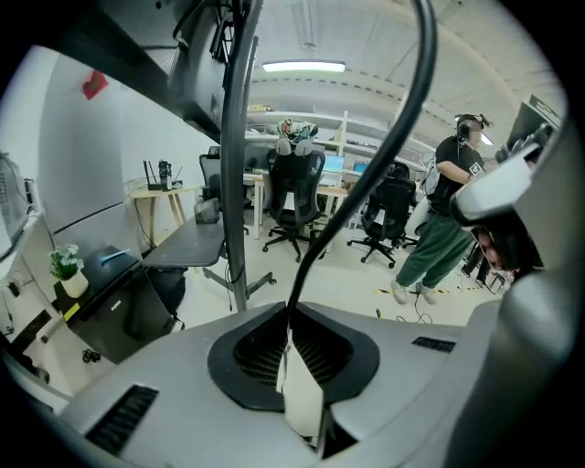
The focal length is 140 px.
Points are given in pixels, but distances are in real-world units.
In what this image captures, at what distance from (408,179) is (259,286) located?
1.638 metres

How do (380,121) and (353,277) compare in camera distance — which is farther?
(380,121)

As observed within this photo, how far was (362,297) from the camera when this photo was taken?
104.0 centimetres

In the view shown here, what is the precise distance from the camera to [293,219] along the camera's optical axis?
1.272 m

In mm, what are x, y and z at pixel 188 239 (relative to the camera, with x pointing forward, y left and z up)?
(412, 341, -31)

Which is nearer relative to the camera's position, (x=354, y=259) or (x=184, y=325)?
(x=184, y=325)

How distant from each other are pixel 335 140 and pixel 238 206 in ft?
7.871

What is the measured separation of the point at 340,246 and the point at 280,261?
36.73 inches

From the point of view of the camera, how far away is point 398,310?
0.914m

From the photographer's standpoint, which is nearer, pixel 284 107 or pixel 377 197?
pixel 377 197

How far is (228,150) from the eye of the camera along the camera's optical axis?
316 mm

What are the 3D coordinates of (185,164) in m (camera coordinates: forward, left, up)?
(1.241, 1.155, 0.735)

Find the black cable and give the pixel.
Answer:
(320, 239)

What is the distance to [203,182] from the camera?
1.658 meters

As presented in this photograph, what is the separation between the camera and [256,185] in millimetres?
1461

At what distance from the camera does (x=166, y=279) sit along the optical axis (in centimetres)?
73.5

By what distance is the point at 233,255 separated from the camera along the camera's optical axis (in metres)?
0.459

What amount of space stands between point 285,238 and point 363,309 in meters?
1.063
